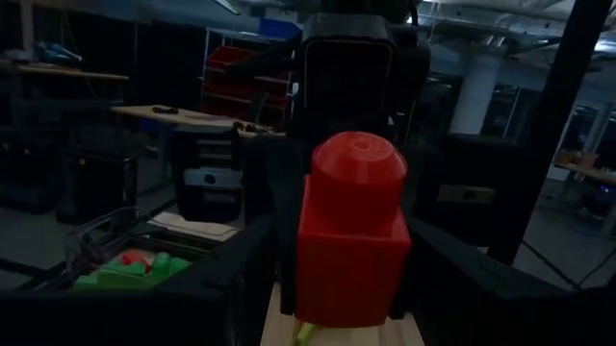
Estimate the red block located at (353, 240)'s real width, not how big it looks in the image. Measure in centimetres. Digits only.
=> 2.9
